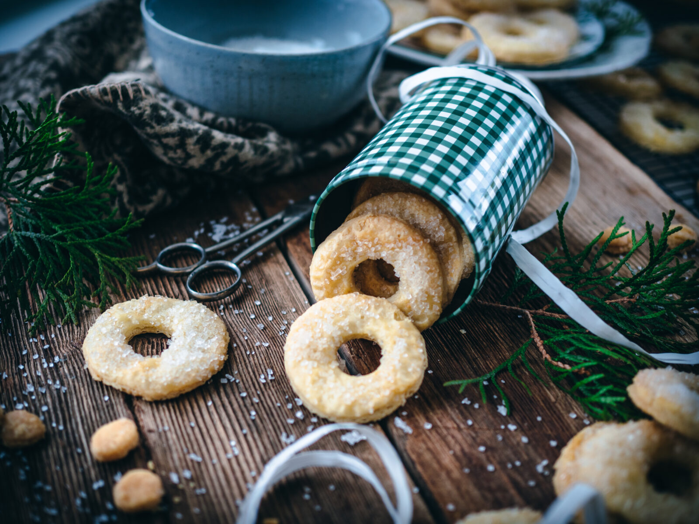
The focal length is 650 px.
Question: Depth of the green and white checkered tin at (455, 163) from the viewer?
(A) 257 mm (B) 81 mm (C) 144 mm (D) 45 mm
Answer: A

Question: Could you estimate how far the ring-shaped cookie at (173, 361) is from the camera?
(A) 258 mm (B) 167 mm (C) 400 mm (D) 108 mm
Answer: A

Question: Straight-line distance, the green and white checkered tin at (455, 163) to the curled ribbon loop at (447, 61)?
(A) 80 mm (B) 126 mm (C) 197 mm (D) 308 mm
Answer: B

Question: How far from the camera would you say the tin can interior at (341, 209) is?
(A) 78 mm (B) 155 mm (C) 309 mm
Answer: C

